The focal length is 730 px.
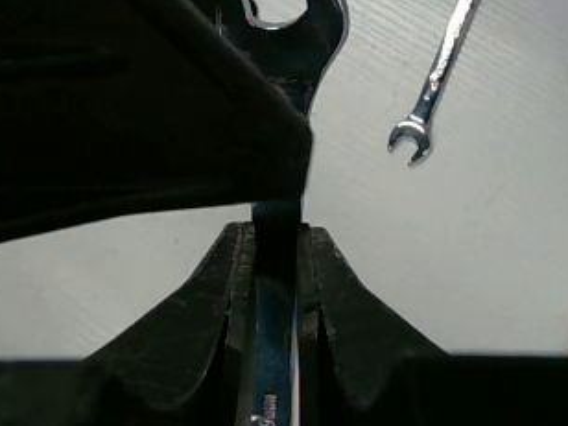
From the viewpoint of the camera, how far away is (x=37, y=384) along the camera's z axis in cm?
3.7

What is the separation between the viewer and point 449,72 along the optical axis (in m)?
0.36

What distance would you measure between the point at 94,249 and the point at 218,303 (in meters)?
0.31

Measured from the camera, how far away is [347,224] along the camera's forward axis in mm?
367

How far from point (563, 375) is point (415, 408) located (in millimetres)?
10

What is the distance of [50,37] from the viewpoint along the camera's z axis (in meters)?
0.09

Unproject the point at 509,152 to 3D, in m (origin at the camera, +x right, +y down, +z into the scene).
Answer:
(0.109, -0.030, 0.350)

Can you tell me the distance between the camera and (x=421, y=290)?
35.8cm

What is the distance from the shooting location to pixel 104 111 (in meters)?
0.10

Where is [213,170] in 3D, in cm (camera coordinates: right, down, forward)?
(-1.0, -0.6, 10.6)

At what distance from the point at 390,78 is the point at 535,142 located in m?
0.08

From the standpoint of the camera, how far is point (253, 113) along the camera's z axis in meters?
0.10

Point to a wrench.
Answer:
(292, 28)

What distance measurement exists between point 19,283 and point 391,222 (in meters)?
0.21

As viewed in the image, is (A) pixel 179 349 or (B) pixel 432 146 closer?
(A) pixel 179 349

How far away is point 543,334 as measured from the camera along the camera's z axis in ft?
1.13

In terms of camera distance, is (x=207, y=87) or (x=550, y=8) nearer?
(x=207, y=87)

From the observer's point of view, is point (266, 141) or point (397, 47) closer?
point (266, 141)
